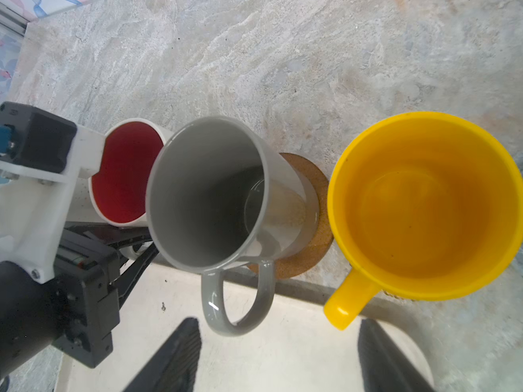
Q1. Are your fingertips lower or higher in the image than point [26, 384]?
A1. Higher.

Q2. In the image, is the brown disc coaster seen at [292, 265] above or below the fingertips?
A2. Above.

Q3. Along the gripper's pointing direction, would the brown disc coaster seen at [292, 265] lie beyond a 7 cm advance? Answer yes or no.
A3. Yes.

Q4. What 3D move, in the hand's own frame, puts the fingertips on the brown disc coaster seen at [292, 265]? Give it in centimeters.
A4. right 1.4; down 8.1; forward 11.6

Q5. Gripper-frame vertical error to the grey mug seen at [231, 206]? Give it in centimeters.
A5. down 3.7

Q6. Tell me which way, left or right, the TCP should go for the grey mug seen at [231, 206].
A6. left

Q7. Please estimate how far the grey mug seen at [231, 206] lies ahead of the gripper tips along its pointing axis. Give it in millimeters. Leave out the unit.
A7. 138

